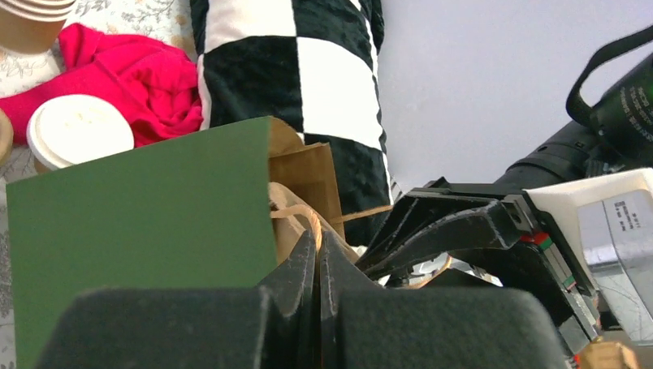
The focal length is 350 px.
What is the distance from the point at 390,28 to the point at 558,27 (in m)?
0.308

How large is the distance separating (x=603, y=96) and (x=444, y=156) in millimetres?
661

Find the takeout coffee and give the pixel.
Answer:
[80,130]

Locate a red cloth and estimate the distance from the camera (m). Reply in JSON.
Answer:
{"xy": [129, 80], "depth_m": 0.459}

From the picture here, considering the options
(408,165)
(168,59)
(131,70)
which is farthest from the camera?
(408,165)

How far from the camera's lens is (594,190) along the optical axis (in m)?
0.139

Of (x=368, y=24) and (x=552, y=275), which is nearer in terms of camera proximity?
(x=552, y=275)

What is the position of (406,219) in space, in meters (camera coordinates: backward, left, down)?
(-0.228, -0.052, 0.023)

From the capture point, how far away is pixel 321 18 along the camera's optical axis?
0.528 meters

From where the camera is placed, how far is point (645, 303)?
0.370ft

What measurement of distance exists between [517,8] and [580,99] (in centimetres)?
54.1

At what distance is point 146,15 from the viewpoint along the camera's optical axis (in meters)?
0.568

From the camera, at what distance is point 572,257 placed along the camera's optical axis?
0.162 meters

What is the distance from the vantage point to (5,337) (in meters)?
0.328

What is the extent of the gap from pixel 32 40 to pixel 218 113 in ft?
0.710

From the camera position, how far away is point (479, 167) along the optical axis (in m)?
0.813

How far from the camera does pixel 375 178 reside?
20.23 inches

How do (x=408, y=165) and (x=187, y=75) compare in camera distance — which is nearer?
(x=187, y=75)

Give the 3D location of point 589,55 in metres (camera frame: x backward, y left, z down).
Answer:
(-0.620, -0.468, -0.230)
